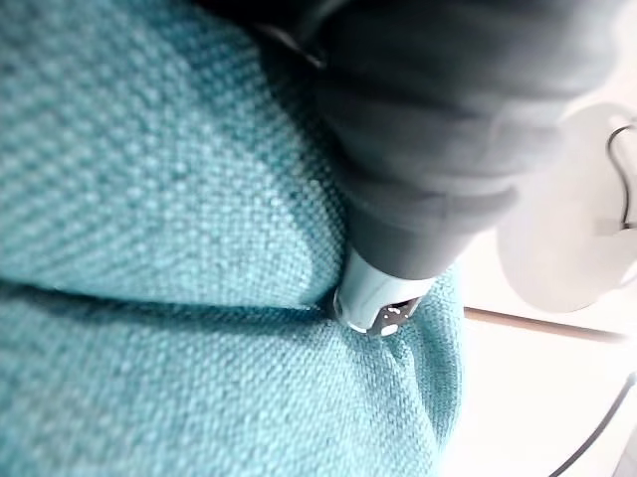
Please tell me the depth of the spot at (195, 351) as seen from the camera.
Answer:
7.7 cm
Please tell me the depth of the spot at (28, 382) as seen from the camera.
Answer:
6.0 cm
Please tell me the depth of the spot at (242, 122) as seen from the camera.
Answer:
6.5 cm
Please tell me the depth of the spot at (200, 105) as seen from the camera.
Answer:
6.1 cm
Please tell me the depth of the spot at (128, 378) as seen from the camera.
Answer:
6.9 cm
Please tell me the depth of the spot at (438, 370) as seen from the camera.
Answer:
10.2 cm
